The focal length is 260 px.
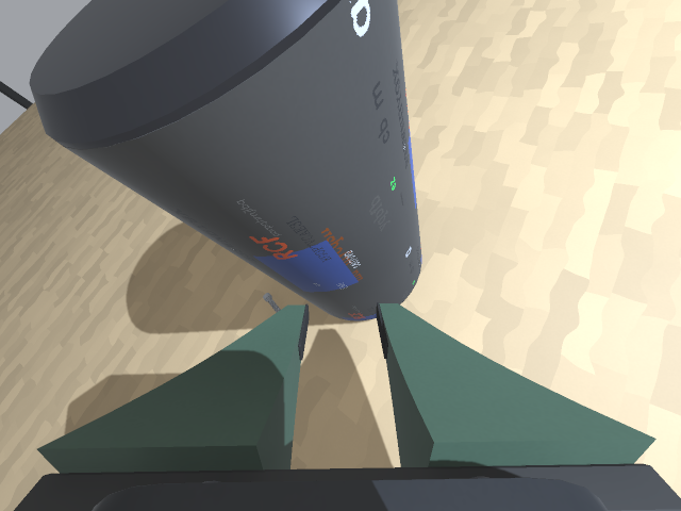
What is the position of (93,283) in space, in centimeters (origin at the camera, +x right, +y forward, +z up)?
(-20.4, 21.4, -2.3)

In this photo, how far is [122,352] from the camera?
0.568ft

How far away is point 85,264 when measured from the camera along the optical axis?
22.9cm

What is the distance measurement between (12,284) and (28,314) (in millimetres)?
62

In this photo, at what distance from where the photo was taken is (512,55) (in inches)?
6.90

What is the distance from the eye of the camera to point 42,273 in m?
0.246

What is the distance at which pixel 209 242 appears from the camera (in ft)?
0.629

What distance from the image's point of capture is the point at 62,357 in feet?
0.622

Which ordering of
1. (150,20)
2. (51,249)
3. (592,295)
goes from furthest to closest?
(51,249), (592,295), (150,20)

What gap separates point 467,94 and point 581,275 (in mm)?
133

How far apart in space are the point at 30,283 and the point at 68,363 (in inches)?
4.94

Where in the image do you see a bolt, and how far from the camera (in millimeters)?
[271,301], 149 millimeters

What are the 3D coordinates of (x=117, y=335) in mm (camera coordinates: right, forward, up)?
(-155, 181, -56)

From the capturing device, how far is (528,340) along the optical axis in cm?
10.8

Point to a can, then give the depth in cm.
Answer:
[253, 132], 3.4 cm

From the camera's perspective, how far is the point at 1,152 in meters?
0.446

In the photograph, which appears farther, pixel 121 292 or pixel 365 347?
pixel 121 292

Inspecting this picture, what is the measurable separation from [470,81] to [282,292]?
18.8 centimetres
